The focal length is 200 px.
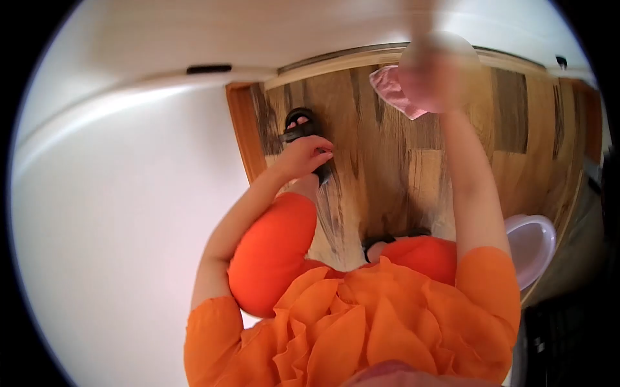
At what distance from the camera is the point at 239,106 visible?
54.0cm

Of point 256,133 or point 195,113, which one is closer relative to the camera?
point 195,113

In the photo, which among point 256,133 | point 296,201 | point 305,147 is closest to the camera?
point 305,147

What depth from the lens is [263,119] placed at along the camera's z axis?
0.597 m

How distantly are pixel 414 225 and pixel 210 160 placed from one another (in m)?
0.643

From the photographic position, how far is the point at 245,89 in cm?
53.8

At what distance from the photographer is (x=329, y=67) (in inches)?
17.15

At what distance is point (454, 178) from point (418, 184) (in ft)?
0.828

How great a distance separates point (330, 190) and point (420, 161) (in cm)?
28.7

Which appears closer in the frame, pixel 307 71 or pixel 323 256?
pixel 307 71

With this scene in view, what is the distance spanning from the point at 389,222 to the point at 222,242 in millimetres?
478

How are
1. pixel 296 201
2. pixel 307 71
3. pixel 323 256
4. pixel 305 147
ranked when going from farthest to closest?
pixel 323 256
pixel 307 71
pixel 296 201
pixel 305 147

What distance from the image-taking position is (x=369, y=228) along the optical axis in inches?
24.63

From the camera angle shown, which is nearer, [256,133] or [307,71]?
[307,71]

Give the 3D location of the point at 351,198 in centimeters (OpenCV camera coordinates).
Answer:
(11.5, 0.3, 60.4)

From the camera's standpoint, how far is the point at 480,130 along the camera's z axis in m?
0.335

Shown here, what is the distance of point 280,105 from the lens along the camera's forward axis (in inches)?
21.67

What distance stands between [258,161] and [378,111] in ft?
1.357

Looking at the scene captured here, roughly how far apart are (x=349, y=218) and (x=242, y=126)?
454mm

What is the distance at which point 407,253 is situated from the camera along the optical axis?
305 millimetres

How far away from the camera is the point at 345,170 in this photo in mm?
565

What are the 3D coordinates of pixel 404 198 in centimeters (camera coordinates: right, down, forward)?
(25.5, 0.2, 52.2)

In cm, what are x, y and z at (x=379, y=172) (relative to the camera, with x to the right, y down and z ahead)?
(18.0, -6.8, 52.2)
